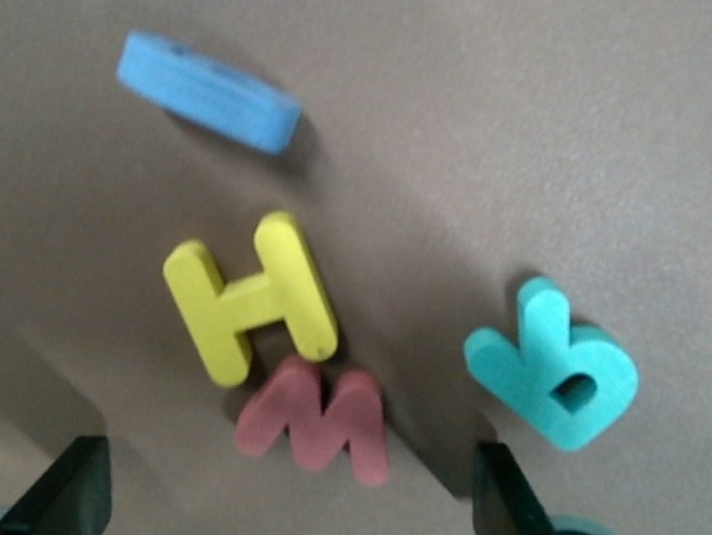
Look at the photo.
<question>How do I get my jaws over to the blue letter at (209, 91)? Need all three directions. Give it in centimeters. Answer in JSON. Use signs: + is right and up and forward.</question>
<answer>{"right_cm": -0.9, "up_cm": 9.1, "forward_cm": -5.7}</answer>
